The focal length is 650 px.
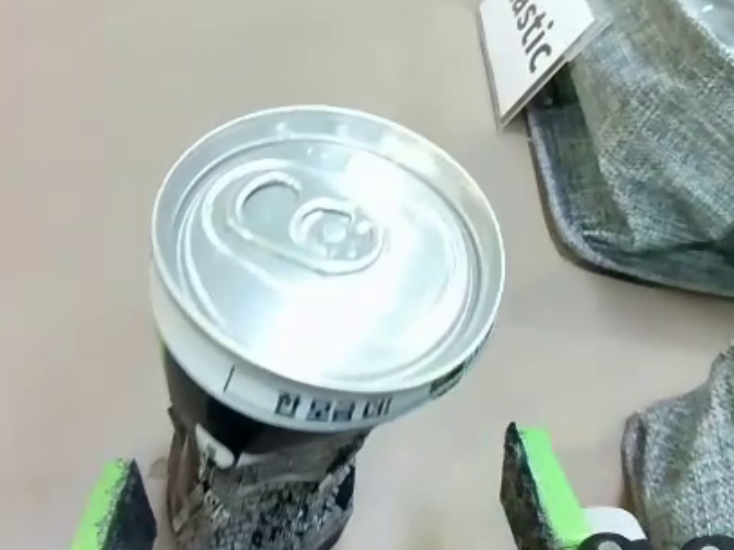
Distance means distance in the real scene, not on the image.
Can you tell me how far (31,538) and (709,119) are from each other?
27.4 cm

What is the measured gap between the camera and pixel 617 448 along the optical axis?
0.231 m

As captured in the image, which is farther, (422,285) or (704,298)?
(704,298)

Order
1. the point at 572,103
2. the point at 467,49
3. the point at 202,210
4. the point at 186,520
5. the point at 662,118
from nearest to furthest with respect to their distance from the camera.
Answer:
the point at 202,210
the point at 186,520
the point at 662,118
the point at 572,103
the point at 467,49

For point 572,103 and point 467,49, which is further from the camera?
point 467,49

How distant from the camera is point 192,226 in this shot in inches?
3.56

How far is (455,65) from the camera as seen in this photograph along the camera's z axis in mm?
350

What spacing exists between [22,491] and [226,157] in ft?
0.481

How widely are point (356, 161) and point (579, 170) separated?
22.2 cm

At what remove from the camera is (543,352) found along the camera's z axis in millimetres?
250

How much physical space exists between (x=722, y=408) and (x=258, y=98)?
23.9cm

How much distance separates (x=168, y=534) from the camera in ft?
0.595

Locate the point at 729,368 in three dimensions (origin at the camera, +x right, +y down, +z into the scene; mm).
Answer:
(119, 30, 190)

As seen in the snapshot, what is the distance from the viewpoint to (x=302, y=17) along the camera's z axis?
35.0cm

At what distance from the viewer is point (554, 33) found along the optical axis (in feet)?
0.988

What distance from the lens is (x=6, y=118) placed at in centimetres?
26.6

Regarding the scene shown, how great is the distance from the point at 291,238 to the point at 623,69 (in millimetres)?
211

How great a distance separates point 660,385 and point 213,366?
8.82 inches

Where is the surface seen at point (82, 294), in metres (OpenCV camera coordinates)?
(-0.104, 0.007, 0.223)

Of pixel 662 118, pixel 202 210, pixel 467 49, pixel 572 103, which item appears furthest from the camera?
pixel 467 49

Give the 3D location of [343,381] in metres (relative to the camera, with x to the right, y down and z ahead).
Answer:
(-0.003, 0.014, 0.083)

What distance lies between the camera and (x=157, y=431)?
200 mm

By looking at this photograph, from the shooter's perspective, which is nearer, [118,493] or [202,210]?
[202,210]
